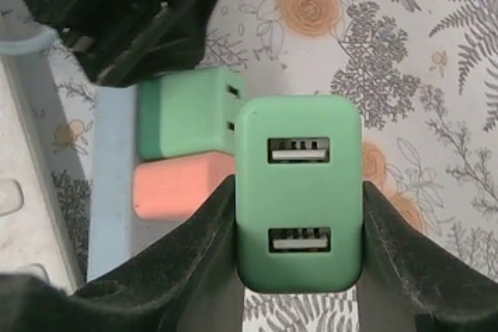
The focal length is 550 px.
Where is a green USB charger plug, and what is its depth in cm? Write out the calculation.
Location: (299, 143)
Edge pixels: (299, 97), (299, 292)
Size in pixels = 292 − 97 = 195 px
Real size ≈ 4.1 cm
Depth = focal length × real size ÷ size in pixels = 550 × 4.1 ÷ 195 = 11.6 cm
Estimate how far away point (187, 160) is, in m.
0.248
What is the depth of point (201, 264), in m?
0.087
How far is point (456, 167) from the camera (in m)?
0.349
